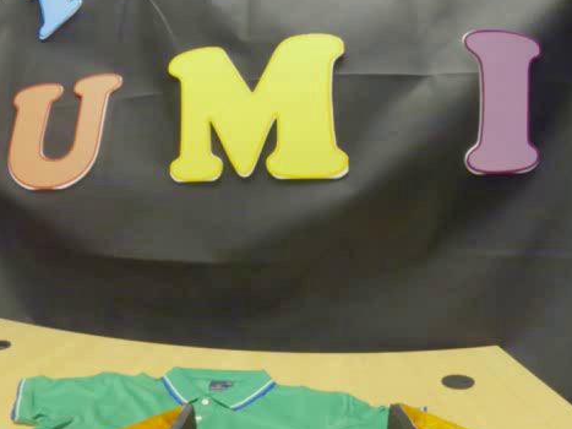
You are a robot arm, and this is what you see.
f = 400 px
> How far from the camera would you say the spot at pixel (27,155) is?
I'd estimate 773 mm.
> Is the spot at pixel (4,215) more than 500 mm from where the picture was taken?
Yes
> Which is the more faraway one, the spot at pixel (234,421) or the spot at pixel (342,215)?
The spot at pixel (342,215) is more distant.
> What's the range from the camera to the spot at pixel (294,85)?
The camera is 687 mm from the spot at pixel (294,85).
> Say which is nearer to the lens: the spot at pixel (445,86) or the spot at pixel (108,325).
The spot at pixel (445,86).
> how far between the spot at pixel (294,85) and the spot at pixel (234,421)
627 mm or so.
